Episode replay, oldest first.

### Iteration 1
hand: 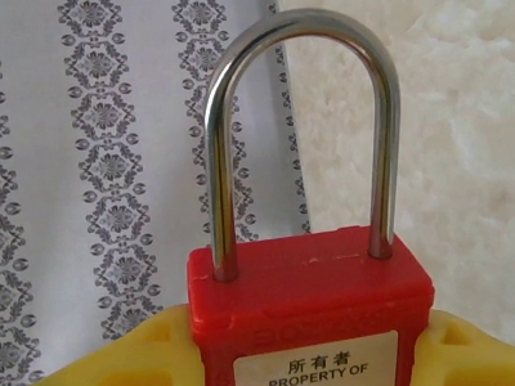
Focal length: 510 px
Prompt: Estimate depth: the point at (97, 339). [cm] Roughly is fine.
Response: 58 centimetres.

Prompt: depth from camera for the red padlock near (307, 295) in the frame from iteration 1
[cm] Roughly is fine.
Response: 8 centimetres.

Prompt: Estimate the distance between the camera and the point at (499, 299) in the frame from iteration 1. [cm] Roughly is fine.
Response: 36 centimetres.


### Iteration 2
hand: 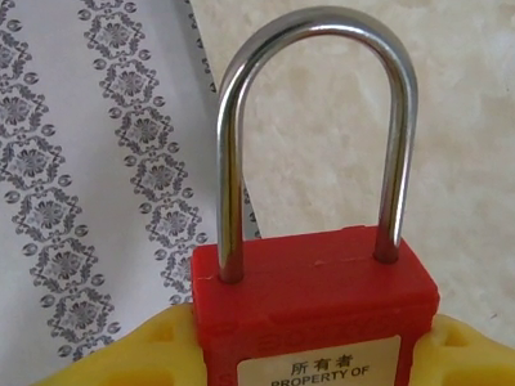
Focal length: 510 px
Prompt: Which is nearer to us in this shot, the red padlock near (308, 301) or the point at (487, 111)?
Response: The red padlock near (308, 301).

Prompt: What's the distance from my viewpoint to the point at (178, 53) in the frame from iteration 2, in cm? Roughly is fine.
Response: 64 centimetres.

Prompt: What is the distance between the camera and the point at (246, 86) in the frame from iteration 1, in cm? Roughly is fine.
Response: 65 centimetres.


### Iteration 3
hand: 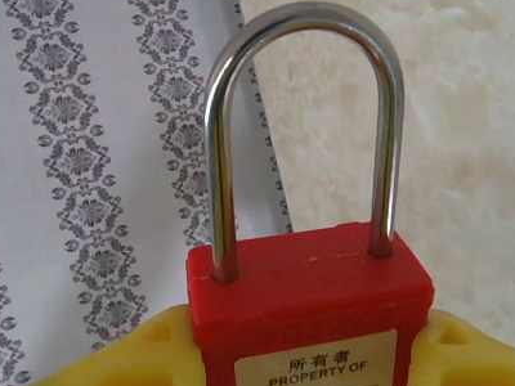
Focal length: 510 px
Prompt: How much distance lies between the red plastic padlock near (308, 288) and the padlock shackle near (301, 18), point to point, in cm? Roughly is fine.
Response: 4 centimetres.

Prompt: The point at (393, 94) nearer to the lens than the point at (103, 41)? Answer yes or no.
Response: Yes.


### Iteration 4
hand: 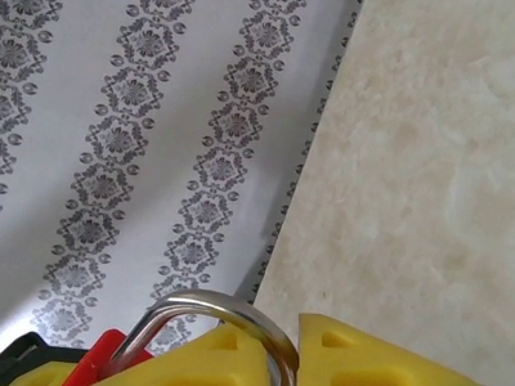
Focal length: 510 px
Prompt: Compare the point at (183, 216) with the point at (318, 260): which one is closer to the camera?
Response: The point at (318, 260).

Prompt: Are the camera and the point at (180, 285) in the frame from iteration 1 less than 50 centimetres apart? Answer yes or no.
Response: No.

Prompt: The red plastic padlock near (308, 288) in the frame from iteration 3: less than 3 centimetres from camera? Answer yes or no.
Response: No.

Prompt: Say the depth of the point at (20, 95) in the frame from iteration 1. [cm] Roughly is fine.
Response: 55 centimetres.

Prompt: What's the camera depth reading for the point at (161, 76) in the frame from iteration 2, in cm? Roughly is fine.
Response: 63 centimetres.

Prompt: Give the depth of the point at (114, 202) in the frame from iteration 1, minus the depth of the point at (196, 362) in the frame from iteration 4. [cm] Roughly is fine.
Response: 51 centimetres.

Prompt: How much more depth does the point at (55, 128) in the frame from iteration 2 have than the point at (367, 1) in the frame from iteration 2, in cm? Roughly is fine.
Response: 24 centimetres.

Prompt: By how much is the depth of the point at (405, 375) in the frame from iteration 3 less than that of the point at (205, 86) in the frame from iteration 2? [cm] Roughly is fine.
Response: 58 centimetres.

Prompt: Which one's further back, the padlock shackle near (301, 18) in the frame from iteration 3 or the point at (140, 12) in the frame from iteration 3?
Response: The point at (140, 12) in the frame from iteration 3.

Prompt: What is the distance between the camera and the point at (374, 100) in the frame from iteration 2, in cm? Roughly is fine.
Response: 36 centimetres.

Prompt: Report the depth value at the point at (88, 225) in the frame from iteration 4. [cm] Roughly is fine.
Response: 62 centimetres.

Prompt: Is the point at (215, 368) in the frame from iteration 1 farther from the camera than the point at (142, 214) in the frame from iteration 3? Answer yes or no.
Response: No.

